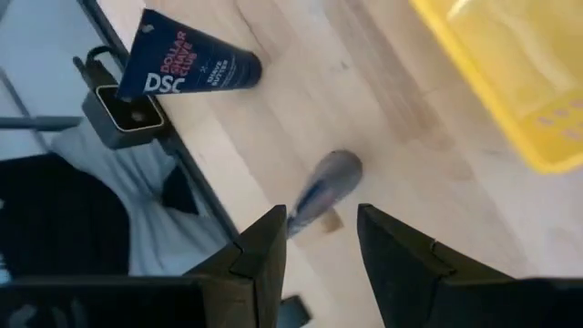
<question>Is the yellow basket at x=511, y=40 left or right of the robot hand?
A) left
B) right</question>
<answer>B</answer>
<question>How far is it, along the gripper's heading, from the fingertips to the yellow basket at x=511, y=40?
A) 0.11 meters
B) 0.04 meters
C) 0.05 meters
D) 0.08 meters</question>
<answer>D</answer>
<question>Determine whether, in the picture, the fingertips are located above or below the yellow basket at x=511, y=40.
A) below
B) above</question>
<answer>A</answer>
